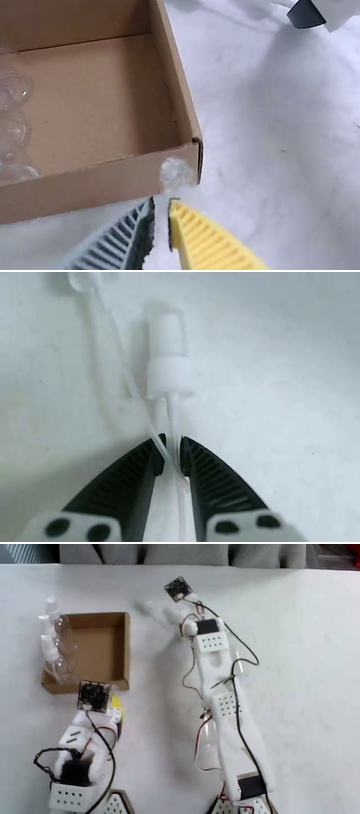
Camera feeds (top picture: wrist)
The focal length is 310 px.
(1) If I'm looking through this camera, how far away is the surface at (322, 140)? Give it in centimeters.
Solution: 23.5 cm
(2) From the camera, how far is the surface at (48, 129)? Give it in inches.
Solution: 9.5 in
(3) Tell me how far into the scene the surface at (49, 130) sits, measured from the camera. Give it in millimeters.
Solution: 241 mm
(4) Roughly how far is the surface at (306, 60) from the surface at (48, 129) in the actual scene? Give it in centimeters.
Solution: 22.2 cm
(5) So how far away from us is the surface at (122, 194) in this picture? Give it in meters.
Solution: 0.196 m
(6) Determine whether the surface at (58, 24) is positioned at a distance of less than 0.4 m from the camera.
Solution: yes
